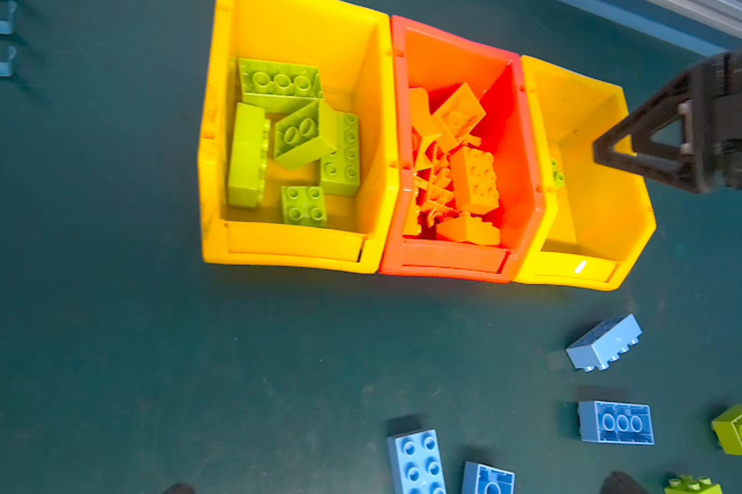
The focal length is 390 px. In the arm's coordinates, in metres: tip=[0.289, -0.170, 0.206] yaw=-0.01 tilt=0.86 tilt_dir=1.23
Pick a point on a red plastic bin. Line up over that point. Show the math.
Red plastic bin: at (441, 59)
Where the gripper would land: (287, 438)
Offset right in the picture ≈ 0.091 m
Offset up in the picture ≈ 0.270 m
Picture right, in the arm's axes = (cos(yaw), sin(yaw)) = (cos(-0.01), sin(-0.01)) = (1.000, -0.010)
Picture up, in the arm's axes = (-sin(yaw), cos(yaw)) = (0.010, 1.000)
Move = offset right * picture right + offset up * picture up = 0.091 * (1.000, -0.010) + 0.270 * (0.010, 1.000) = (0.094, 0.269) m
New position = tip + move = (0.289, -0.170) + (0.094, 0.269) = (0.383, 0.099) m
Distance to move = sqrt(0.094^2 + 0.269^2) = 0.285 m
Lined up before moving (within 0.02 m)? 0.285 >= 0.02, so no
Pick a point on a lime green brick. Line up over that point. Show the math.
Lime green brick: at (253, 126)
Where the gripper would land: (287, 438)
Offset right in the picture ≈ -0.045 m
Offset up in the picture ≈ 0.196 m
Picture right, in the arm's axes = (cos(yaw), sin(yaw)) = (cos(-0.01), sin(-0.01)) = (1.000, -0.010)
Picture up, in the arm's axes = (-sin(yaw), cos(yaw)) = (0.010, 1.000)
Move = offset right * picture right + offset up * picture up = -0.045 * (1.000, -0.010) + 0.196 * (0.010, 1.000) = (-0.043, 0.196) m
New position = tip + move = (0.289, -0.170) + (-0.043, 0.196) = (0.246, 0.026) m
Distance to move = sqrt((-0.043)^2 + 0.196^2) = 0.201 m
Lined up before moving (within 0.02 m)? 0.201 >= 0.02, so no
